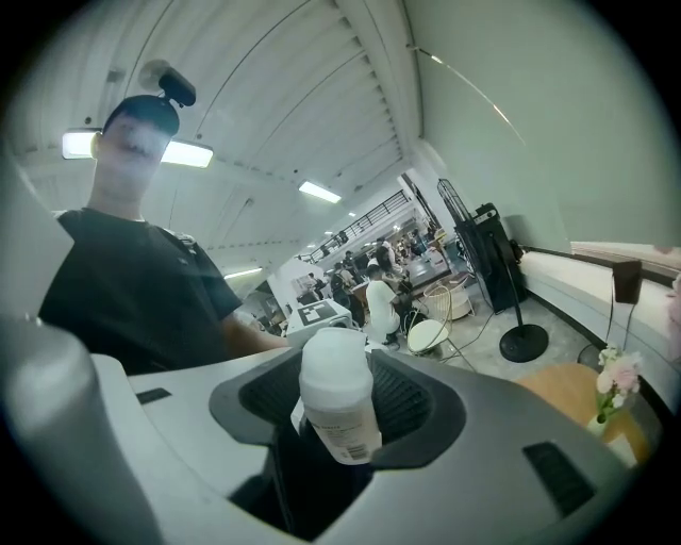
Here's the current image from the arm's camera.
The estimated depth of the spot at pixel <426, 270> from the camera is 3.82 m.
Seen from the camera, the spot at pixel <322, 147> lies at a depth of 1.96 m.
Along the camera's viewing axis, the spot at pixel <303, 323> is 0.21 m out.
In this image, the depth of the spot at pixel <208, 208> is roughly 1.79 m.
